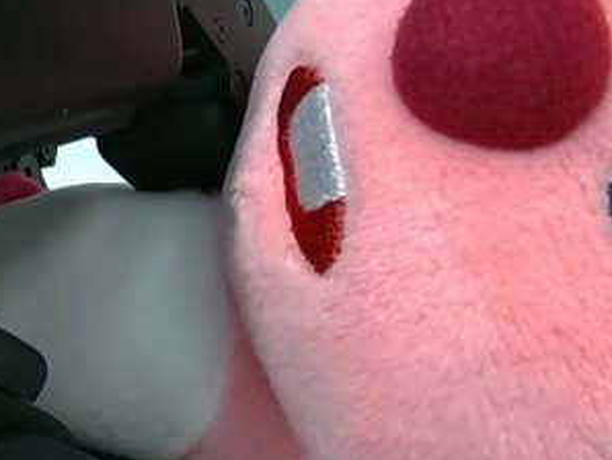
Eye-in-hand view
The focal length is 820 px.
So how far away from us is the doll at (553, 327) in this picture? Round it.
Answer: ~7 centimetres
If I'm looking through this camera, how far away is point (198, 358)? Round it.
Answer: ~9 centimetres
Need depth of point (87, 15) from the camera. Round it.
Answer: ~8 centimetres
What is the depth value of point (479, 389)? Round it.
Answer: ~7 centimetres
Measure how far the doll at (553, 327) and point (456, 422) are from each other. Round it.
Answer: ~1 centimetre
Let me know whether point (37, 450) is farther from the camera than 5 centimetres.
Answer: Yes
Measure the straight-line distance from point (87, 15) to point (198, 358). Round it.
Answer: ~4 centimetres
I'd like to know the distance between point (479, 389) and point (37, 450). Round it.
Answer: ~4 centimetres
